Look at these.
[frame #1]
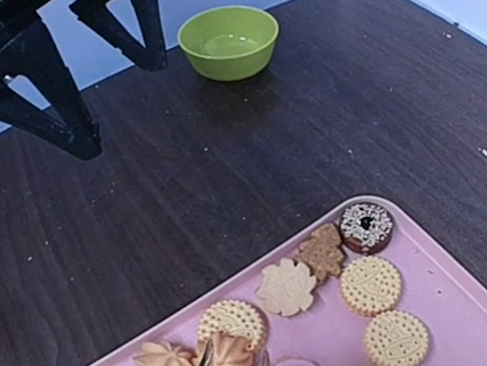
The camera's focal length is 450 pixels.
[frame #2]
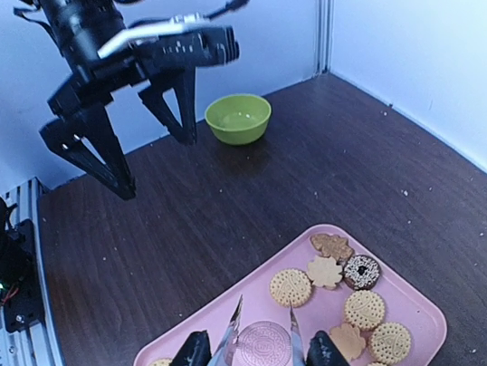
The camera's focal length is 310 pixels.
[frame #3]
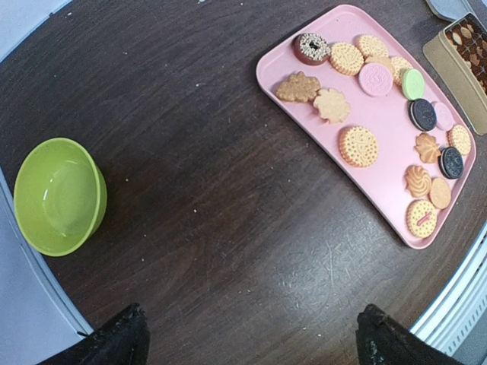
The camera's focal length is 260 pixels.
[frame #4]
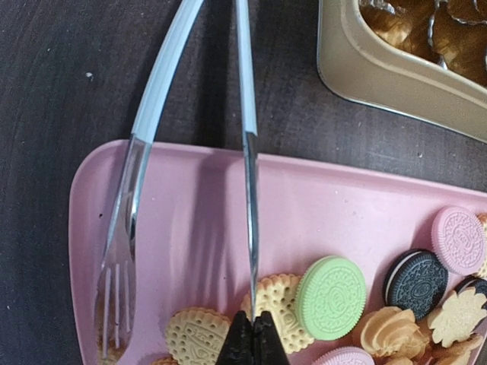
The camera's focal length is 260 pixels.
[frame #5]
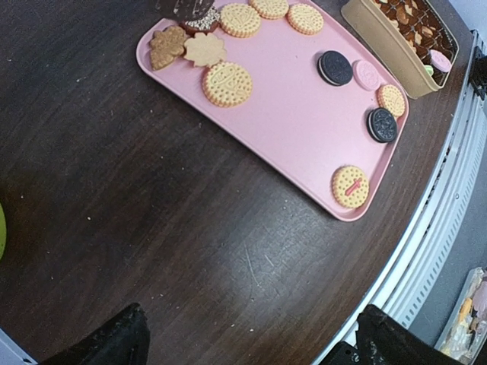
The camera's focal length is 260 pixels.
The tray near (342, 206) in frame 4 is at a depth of 13.0 centimeters.
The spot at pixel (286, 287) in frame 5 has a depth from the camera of 25.8 centimeters.
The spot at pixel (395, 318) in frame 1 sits 30.4 centimeters from the camera.
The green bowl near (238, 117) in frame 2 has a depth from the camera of 56.0 centimeters.
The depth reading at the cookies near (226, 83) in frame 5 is 23.5 centimeters.
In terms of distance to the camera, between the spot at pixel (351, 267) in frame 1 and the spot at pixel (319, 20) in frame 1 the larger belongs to the spot at pixel (319, 20) in frame 1.
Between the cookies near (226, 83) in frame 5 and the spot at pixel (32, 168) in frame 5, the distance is 21.4 centimeters.
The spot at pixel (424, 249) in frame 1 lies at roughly 34.6 centimeters from the camera.
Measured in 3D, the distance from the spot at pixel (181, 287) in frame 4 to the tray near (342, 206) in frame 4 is 9.8 centimeters.
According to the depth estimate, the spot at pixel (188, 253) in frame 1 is 37.0 centimeters from the camera.
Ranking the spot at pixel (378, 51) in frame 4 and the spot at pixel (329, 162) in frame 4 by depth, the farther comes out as the spot at pixel (329, 162) in frame 4.
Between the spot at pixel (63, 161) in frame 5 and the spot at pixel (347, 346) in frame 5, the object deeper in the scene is the spot at pixel (347, 346) in frame 5.
